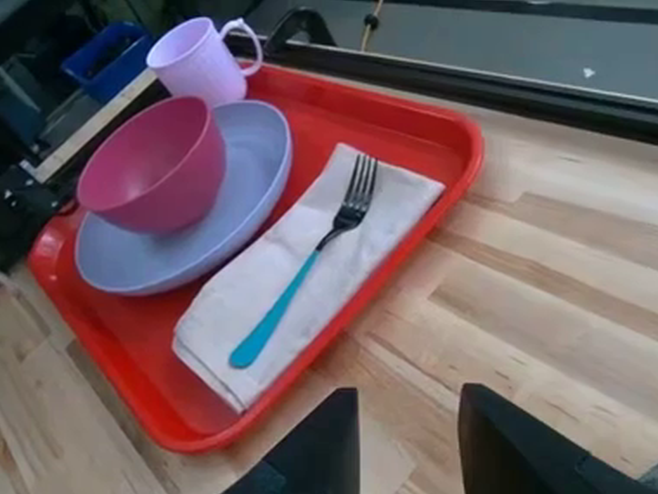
If the teal handle at <245, 354> were reflected across the gripper in the camera view, which side of the gripper would it end up on, left or right?
[A] right
[B] left
Answer:
A
If a finger tracing straight across the picture must touch the fork at <364, 174> before the teal handle at <245, 354>, does it start from the right or left?
[A] left
[B] right
Answer:
B
Reading the photo as a north-up map, which of the fork at <364, 174> or the teal handle at <245, 354> would you reach first when walking in from its northern edge?
[A] the teal handle
[B] the fork
Answer:
B
